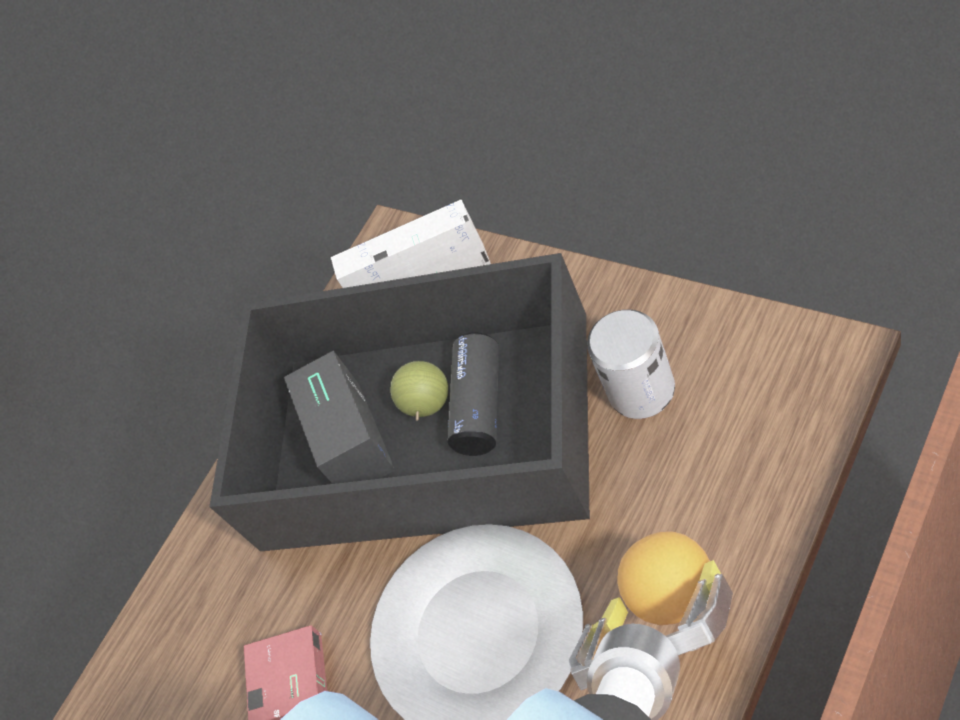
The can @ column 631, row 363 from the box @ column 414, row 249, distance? Somewhere around 1.1 feet.
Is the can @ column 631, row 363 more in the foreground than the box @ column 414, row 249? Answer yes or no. yes
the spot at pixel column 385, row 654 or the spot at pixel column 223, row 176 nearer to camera the spot at pixel column 385, row 654
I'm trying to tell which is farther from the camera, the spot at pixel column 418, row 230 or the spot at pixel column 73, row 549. That would be the spot at pixel column 73, row 549.
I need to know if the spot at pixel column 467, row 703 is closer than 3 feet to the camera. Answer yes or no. no
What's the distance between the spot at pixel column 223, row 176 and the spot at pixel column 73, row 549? Around 3.0 feet.
